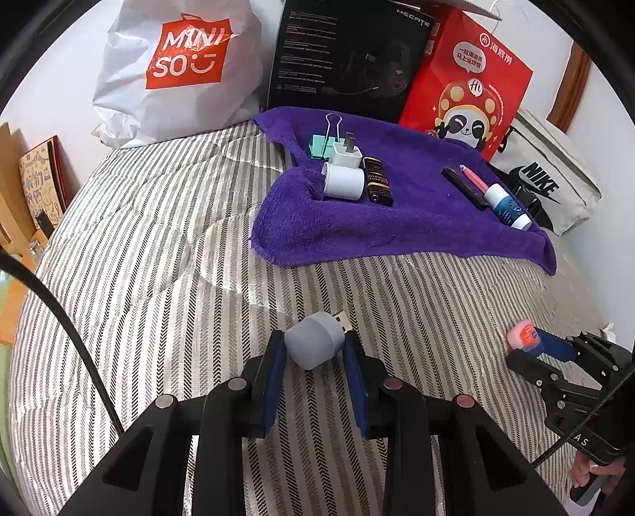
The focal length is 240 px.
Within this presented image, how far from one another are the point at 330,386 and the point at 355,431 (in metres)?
0.03

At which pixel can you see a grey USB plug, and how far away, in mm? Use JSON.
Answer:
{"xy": [316, 345], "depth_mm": 108}

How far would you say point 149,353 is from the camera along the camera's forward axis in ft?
0.35

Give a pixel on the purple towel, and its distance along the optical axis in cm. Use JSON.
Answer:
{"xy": [397, 222], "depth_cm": 15.2}

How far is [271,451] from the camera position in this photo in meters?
0.09

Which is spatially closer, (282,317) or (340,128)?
(282,317)

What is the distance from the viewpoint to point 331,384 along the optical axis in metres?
0.12

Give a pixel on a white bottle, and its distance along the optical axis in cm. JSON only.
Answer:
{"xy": [508, 206], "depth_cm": 23.5}

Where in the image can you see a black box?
[349, 56]

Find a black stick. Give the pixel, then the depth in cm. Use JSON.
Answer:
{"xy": [464, 187], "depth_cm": 26.3}

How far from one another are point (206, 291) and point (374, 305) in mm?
104

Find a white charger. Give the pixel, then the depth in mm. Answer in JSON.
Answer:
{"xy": [346, 153], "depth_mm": 198}

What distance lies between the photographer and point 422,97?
0.27 meters

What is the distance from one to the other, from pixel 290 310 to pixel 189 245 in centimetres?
8.5

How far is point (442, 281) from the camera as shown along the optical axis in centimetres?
17.4

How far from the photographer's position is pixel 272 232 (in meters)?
0.15

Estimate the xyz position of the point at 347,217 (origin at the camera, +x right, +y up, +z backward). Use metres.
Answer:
(0.021, 0.035, -0.143)

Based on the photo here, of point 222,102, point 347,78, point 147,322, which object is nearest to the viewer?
point 147,322

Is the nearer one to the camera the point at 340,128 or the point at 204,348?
the point at 204,348

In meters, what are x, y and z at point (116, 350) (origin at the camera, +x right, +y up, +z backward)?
(-0.113, -0.043, -0.101)

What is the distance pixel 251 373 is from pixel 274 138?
0.19 metres

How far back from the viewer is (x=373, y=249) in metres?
0.17

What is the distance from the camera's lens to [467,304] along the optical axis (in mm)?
165
